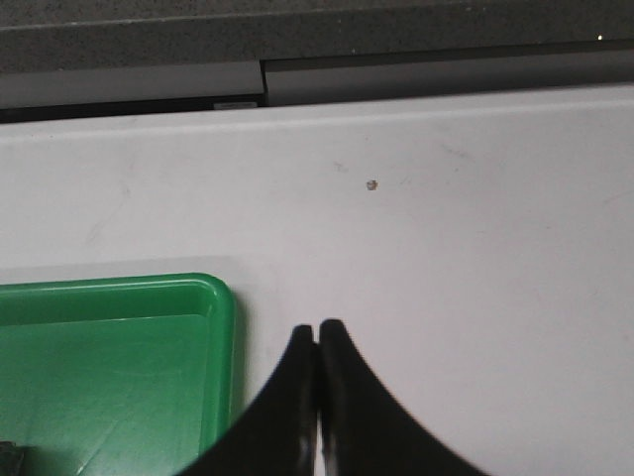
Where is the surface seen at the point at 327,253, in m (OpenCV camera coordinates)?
(0.010, 0.020, 0.364)

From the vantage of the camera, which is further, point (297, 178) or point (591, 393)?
point (297, 178)

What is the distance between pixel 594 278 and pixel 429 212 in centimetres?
12.2

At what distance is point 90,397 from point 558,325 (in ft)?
1.012

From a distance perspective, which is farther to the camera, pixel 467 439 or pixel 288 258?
pixel 288 258

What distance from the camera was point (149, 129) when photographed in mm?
437

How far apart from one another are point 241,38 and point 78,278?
215 mm

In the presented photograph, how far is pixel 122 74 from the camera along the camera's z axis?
1.346 feet

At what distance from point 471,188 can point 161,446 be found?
0.286 metres

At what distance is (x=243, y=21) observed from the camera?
35.9 cm

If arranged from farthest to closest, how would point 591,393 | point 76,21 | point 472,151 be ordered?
point 472,151
point 76,21
point 591,393

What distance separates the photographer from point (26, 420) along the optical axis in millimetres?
308

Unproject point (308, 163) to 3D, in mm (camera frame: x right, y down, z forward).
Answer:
(-4, -53, 410)

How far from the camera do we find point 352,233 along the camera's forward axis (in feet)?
1.219

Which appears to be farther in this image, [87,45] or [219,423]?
[87,45]

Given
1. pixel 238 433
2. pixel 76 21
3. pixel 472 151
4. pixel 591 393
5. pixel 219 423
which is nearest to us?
pixel 238 433

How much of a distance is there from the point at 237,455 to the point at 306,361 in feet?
0.096

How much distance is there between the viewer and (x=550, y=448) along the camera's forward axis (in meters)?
0.288

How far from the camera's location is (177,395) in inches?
12.33

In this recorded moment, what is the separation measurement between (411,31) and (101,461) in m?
0.358

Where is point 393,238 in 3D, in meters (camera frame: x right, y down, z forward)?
(0.060, 0.009, 0.368)

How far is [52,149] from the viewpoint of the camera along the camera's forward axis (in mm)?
430

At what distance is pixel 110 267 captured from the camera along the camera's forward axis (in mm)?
363
